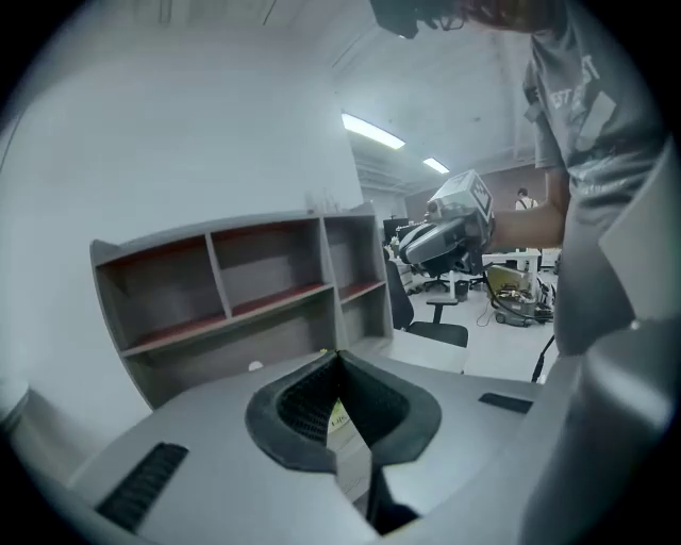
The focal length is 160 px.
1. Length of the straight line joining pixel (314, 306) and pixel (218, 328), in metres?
roughly 0.300 metres
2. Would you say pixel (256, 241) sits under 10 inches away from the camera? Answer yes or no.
no
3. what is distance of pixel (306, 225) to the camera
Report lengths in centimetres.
50.2 centimetres.
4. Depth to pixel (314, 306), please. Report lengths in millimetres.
538 millimetres.
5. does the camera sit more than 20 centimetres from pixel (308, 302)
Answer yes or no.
yes
